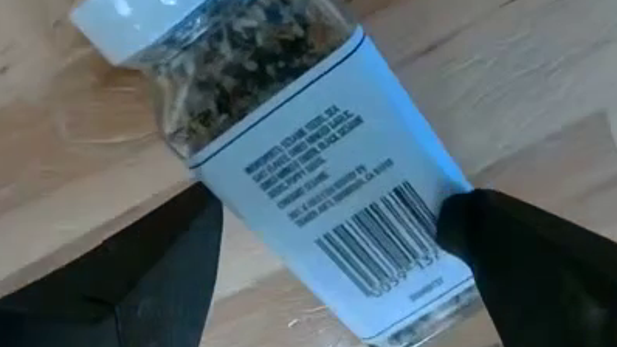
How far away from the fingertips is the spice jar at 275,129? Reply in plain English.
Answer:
Straight-line range from the fingertips to the spice jar at 275,129: 0.029 m.
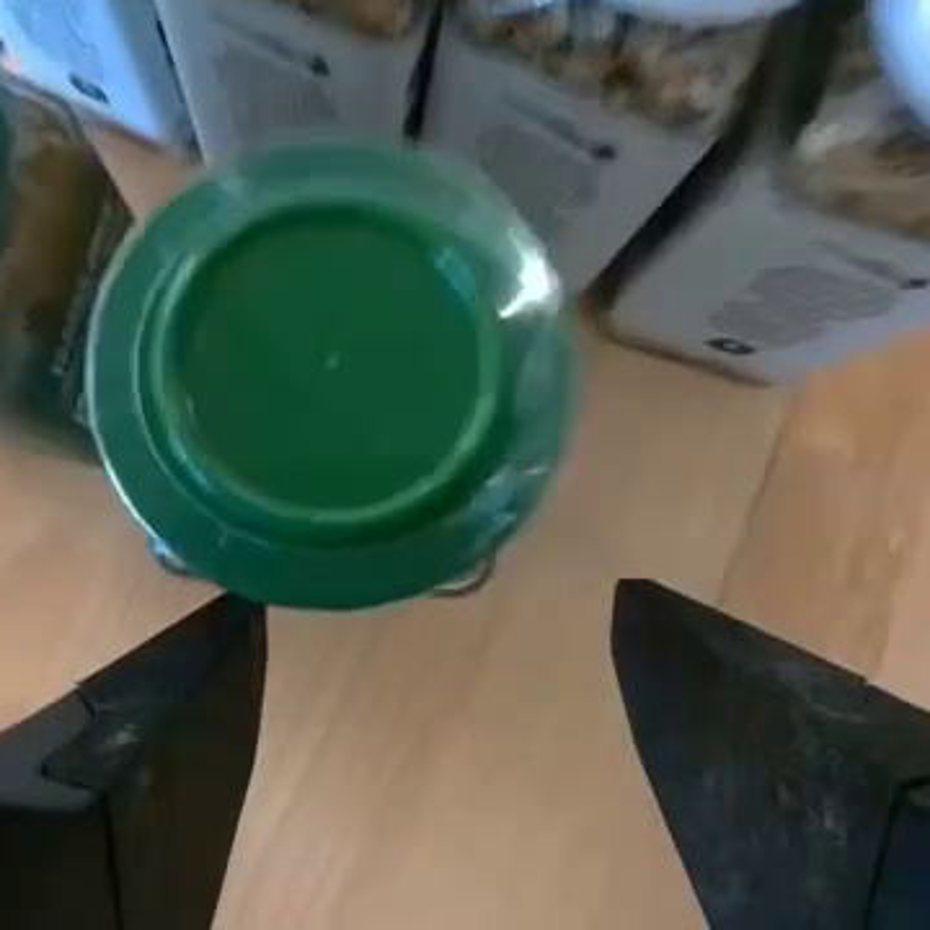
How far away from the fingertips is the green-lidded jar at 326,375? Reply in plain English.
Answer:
Straight-line range from the fingertips to the green-lidded jar at 326,375: 0.046 m.
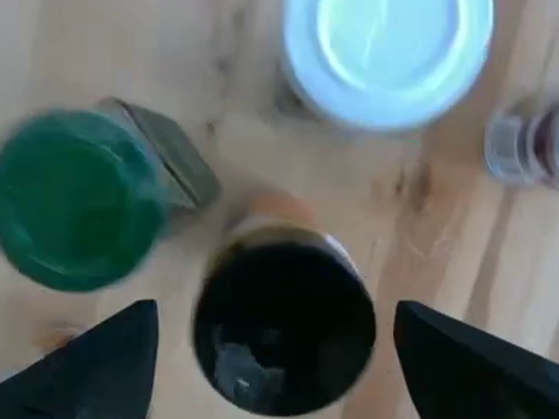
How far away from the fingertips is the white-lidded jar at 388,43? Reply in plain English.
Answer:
Straight-line range from the fingertips to the white-lidded jar at 388,43: 0.067 m.
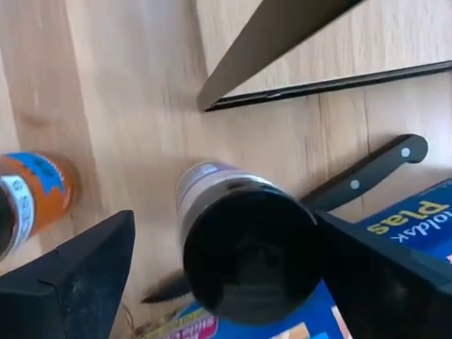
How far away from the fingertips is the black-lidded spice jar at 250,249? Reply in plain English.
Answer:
Straight-line range from the fingertips to the black-lidded spice jar at 250,249: 0.022 m.
